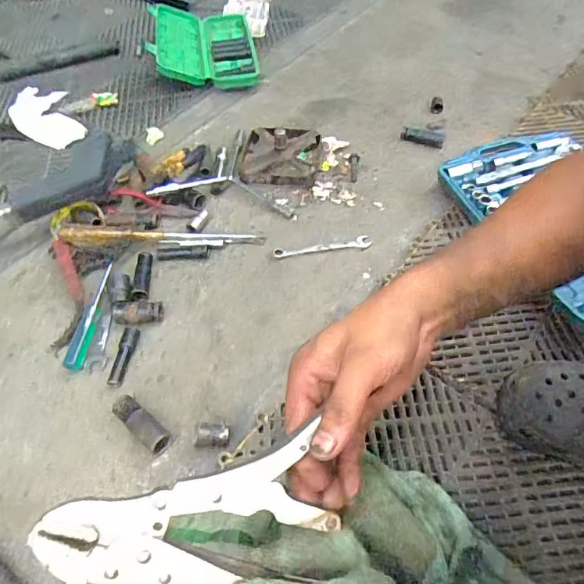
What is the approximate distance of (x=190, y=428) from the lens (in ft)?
1.808

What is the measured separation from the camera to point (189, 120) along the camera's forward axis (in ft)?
3.056

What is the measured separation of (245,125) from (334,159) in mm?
198

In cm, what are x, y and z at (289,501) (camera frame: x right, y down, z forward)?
(-0.1, 12.9, 29.0)

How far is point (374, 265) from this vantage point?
2.262ft

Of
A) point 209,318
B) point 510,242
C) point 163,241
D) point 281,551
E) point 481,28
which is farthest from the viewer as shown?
point 481,28

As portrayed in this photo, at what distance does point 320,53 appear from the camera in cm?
106.4

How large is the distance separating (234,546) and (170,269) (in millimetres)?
469

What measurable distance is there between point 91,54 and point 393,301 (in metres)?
1.040

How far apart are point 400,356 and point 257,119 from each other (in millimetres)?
757

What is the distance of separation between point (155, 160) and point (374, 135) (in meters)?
0.393

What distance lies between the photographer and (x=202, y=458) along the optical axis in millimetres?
532

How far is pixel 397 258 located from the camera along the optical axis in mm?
687

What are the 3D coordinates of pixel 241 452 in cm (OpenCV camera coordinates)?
(-5.4, 17.5, 51.9)

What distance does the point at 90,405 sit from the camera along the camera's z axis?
0.573m

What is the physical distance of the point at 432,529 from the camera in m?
0.404

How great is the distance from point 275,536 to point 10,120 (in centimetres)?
94.2

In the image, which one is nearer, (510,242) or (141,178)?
(510,242)

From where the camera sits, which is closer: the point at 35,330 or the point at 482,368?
the point at 482,368

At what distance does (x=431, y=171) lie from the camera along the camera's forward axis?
79.4cm

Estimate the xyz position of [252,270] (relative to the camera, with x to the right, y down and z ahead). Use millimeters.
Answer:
(-57, -32, 700)

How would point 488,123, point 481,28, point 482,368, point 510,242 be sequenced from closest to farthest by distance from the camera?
point 510,242 < point 482,368 < point 488,123 < point 481,28
